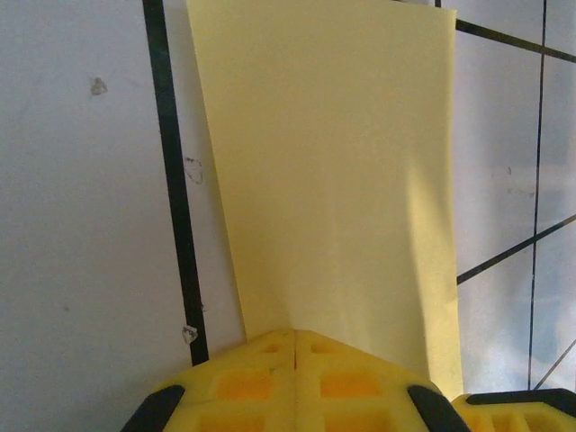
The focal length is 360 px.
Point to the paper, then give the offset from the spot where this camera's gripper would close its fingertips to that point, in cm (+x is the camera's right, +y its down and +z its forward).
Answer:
(334, 162), offset (1.2, -5.0, 0.5)

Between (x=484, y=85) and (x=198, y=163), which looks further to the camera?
(x=484, y=85)

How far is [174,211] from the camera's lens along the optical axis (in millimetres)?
73

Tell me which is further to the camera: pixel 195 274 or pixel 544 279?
pixel 544 279

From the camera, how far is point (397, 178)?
11.7 centimetres

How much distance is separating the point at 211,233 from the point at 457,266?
112 mm

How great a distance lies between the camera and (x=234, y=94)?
79 millimetres

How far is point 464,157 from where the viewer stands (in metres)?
0.14

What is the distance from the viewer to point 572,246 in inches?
9.62

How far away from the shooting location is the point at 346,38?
0.10m

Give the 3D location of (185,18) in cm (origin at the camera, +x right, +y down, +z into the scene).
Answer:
(-2.0, -4.0, 7.1)

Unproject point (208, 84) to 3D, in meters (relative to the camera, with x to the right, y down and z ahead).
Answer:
(-0.016, -0.028, 0.075)

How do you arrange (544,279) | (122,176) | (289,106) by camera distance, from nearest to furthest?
(122,176) → (289,106) → (544,279)

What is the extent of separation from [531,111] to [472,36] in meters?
0.07

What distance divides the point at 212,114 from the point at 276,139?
1.7 cm

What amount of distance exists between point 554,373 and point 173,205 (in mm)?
292

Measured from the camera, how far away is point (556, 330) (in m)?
0.24

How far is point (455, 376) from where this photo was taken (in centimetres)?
15.5
